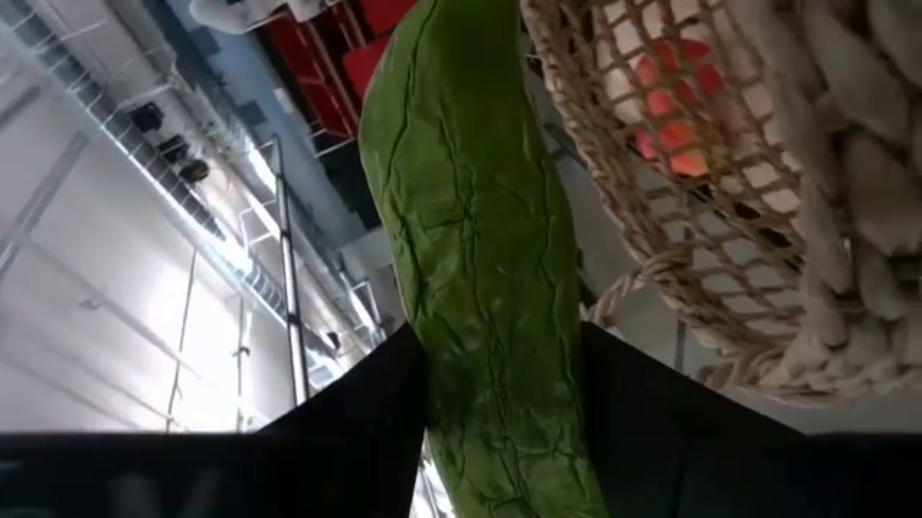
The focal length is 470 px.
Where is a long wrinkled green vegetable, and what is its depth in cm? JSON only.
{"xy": [463, 177], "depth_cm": 8.4}
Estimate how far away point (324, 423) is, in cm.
6.0
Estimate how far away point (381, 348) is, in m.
0.086
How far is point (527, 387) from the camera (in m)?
0.088
